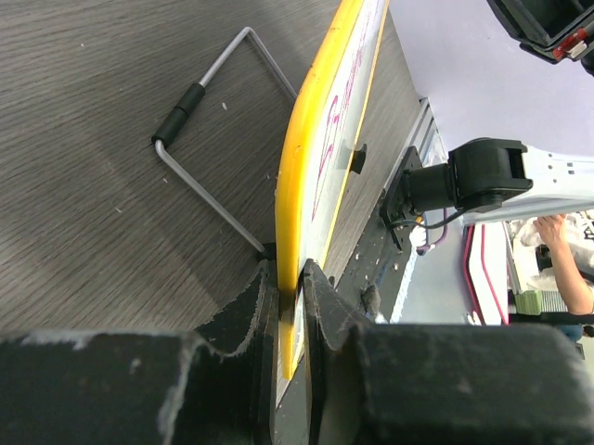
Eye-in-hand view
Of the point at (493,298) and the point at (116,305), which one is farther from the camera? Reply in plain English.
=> the point at (493,298)
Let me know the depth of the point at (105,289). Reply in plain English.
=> 177mm.
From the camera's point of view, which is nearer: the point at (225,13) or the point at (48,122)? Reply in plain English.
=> The point at (48,122) is in front.
